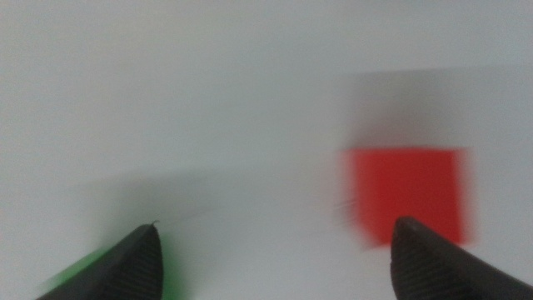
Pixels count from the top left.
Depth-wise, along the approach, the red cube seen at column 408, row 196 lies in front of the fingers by 6.4 cm.
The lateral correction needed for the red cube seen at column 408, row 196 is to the right.
